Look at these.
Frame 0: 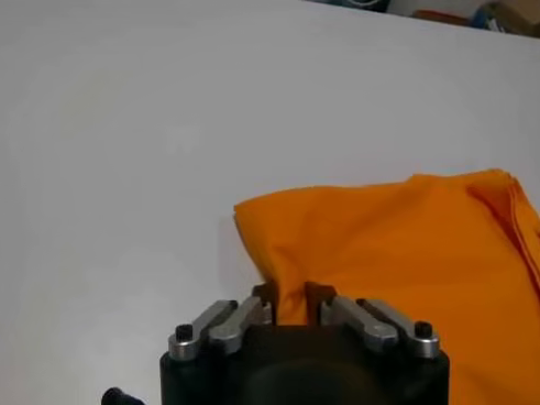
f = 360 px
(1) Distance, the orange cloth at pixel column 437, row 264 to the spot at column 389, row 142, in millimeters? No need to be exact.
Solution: 145
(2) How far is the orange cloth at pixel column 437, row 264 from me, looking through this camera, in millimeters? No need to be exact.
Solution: 263
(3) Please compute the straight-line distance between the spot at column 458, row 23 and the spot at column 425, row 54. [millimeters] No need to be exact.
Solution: 2036
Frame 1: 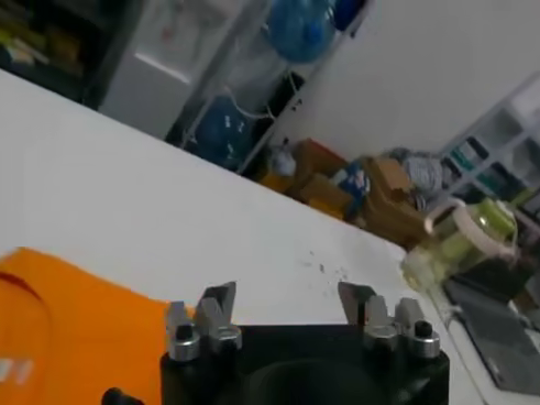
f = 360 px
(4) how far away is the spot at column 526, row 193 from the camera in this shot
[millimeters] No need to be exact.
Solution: 2321
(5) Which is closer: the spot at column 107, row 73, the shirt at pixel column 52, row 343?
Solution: shirt at pixel column 52, row 343
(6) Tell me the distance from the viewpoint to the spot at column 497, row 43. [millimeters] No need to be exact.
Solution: 2023
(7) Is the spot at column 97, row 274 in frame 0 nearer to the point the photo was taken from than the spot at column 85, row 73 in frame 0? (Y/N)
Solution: Y
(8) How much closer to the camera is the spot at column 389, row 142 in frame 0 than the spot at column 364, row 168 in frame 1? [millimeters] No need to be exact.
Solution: 1963
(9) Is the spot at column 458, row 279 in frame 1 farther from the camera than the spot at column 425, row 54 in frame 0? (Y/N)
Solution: Y
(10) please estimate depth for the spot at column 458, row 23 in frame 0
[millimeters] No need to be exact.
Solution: 2144
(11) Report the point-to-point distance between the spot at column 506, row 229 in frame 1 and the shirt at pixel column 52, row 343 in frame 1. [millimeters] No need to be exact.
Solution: 721
